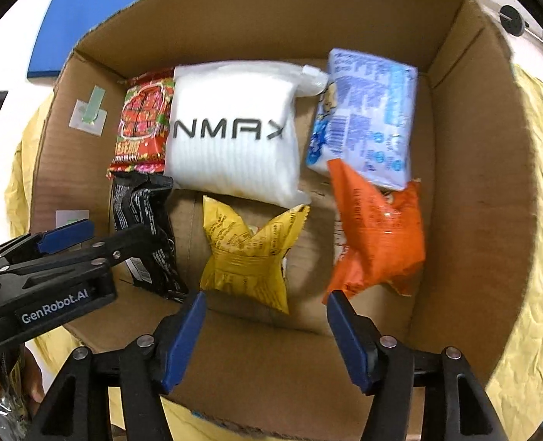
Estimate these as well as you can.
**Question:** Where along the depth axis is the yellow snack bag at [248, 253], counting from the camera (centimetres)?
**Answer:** ~14.1 centimetres

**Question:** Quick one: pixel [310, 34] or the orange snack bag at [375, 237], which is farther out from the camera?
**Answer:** pixel [310, 34]

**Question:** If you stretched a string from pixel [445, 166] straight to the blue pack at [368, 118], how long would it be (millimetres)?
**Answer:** ~75 millimetres

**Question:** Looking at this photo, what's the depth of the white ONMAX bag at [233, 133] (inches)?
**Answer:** ~5.4 inches

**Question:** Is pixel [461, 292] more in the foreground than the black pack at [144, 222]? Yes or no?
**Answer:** yes

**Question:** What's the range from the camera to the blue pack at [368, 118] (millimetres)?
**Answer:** ~125 millimetres

